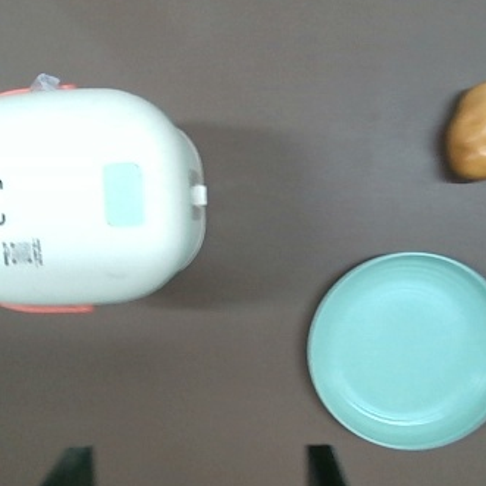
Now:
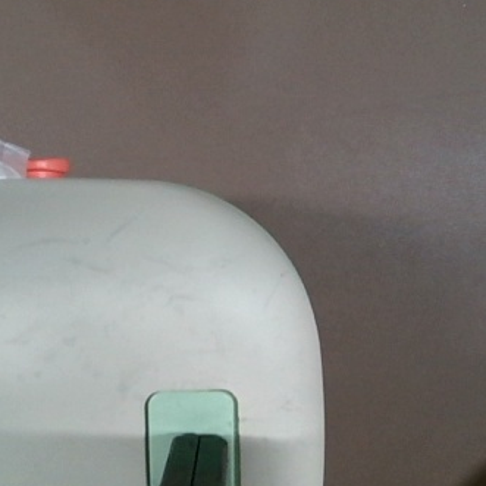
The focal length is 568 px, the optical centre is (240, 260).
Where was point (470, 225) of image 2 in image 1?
[317, 132]
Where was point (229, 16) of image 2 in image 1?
[173, 17]
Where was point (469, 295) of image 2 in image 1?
[318, 174]
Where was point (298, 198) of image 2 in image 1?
[216, 120]
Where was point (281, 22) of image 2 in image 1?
[202, 19]
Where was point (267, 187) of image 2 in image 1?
[198, 114]
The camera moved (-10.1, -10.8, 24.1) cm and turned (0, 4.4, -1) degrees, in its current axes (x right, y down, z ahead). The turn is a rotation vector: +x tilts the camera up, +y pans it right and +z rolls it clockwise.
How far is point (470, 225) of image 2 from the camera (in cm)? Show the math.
Same point in image 1: (317, 132)
Lens distortion: small
Corrected for the turn = (317, 132) rotated by (0, -4.4, 1) degrees = (275, 134)
Shift in x = 275 − 470 = -195 px
Pixels from centre = 275 − 240 = 35 px
Depth = (focal length × move right − pixels from centre × move ahead) / shift = (568 × (-10.1) − 35 × 24.1) / (-195) = (-5736.8 − 843.5) / (-195) = -6580.3 / (-195) = 33.7 cm
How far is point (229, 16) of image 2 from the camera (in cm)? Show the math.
Same point in image 1: (173, 17)
Lens distortion: small
Corrected for the turn = (173, 17) rotated by (0, -4.4, 1) degrees = (133, 13)
Shift in x = 133 − 229 = -96 px
Pixels from centre = 133 − 240 = -107 px
Depth = (focal length × move right − pixels from centre × move ahead) / shift = (568 × (-10.1) − (-107) × 24.1) / (-96) = (-5736.8 − (-2578.7)) / (-96) = -3158.1 / (-96) = 32.9 cm
